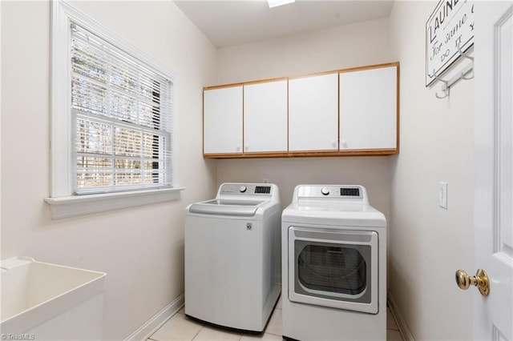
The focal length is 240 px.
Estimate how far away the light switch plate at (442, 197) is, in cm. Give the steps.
Endpoints: (443, 181), (443, 208)
Actual span ≈ 13.4 cm
Span in pixels = 208 - 181 = 27 px
Depth = focal length * actual span / span in pixels = 240 * 13.4 / 27 = 119.1 cm
